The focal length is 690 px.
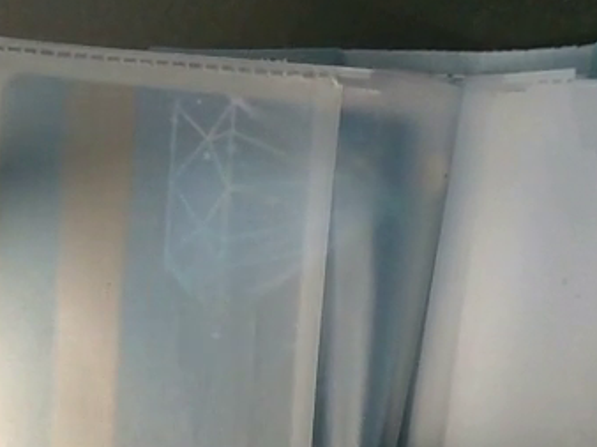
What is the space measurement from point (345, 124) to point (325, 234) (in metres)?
0.015

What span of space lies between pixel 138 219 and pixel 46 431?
3.6 cm

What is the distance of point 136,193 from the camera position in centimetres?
9.9

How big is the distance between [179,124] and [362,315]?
0.120 feet

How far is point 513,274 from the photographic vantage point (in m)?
0.085

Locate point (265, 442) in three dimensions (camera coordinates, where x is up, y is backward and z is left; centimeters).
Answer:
(-3.2, -9.8, 0.5)

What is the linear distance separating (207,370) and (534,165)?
0.053 m

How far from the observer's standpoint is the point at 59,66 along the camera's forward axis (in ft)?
0.331

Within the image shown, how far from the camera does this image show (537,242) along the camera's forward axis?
3.27 inches

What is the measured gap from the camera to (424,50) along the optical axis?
0.328 ft

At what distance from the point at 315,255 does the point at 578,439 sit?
4.1 cm

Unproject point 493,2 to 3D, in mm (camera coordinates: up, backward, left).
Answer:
(29, -92, -26)

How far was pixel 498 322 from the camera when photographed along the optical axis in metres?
0.086

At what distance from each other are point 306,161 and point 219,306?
2.4cm

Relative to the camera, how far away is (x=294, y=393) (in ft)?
0.316

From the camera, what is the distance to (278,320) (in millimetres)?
96

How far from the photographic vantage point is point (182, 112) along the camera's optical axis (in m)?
0.098

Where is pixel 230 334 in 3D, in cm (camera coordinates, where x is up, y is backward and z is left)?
(-1.6, -9.8, 1.0)
